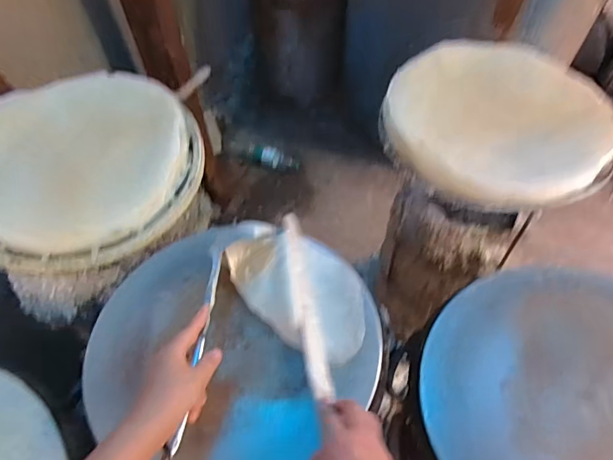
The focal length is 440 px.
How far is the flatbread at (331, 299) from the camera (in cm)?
58.7
